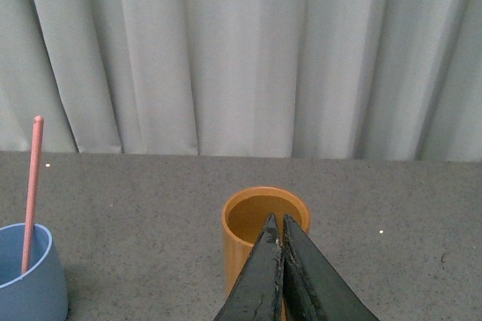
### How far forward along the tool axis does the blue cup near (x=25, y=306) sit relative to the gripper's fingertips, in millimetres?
117

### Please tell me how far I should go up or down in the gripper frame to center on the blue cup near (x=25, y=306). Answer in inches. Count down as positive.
8.2

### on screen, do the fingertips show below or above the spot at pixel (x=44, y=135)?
below

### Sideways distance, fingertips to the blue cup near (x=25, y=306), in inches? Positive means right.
-7.8

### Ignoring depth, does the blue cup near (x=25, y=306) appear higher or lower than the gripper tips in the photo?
lower

